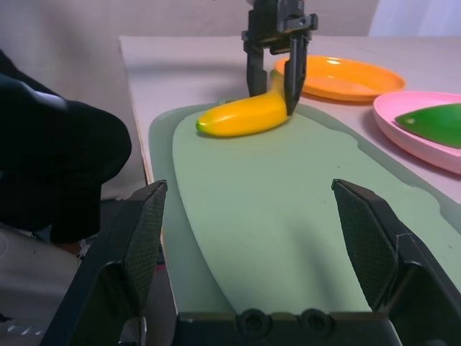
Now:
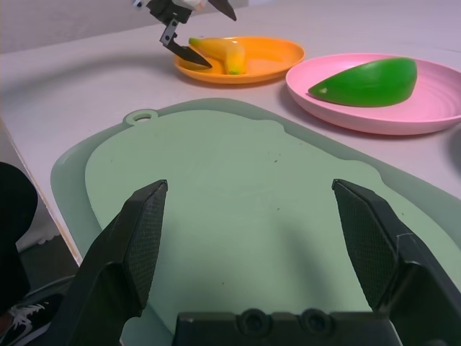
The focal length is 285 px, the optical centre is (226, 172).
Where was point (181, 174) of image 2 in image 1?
[250, 154]
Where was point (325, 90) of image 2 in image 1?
[412, 121]
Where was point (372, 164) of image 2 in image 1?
[437, 197]
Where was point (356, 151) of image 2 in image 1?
[425, 182]
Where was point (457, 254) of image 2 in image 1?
out of view
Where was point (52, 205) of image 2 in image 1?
[146, 145]
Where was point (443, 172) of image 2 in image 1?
out of view
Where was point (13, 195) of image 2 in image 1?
[115, 143]
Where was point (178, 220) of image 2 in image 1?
[235, 185]
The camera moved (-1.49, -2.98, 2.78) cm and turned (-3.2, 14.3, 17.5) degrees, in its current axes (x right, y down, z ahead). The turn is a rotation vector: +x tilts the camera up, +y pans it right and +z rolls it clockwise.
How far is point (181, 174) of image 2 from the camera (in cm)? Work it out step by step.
Same point in image 1: (250, 154)
Lens distortion: small
Corrected for the turn = (250, 154) rotated by (3.2, -14.3, -17.5) degrees = (170, 142)
Disparity in y = 142 − 174 = -32 px
Pixels from centre = 142 − 172 = -30 px
Depth = (focal length × move down − pixels from centre × move ahead) ÷ disparity = (285 × (-2.98) − (-30) × 2.78) ÷ (-32) = (-849.3 − (-83.4)) ÷ (-32) = -765.9 ÷ (-32) = 23.9 cm
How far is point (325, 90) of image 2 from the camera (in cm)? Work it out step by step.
Same point in image 1: (412, 121)
Lens distortion: small
Corrected for the turn = (412, 121) rotated by (3.2, -14.3, -17.5) degrees = (303, 72)
Disparity in x = 303 − 325 = -22 px
Pixels from centre = 303 − 226 = 77 px
Depth = (focal length × move right − pixels from centre × move ahead) ÷ disparity = (285 × (-1.49) − 77 × 2.78) ÷ (-22) = (-424.65 − 214.06) ÷ (-22) = -638.71 ÷ (-22) = 29.0 cm
